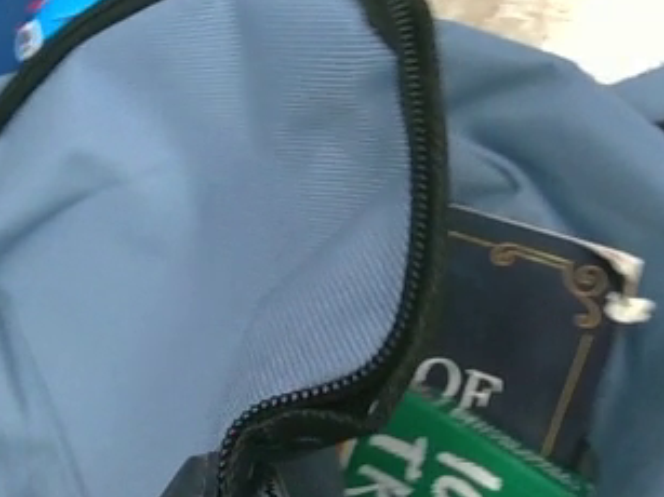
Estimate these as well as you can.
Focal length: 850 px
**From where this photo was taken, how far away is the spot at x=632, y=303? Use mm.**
237 mm.

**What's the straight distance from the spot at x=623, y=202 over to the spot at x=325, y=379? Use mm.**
160 mm.

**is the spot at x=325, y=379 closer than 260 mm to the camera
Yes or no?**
Yes.

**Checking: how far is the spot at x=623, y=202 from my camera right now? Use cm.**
25.7 cm.

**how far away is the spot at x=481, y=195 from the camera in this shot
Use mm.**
274 mm.

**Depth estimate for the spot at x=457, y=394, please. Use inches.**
9.7 in.

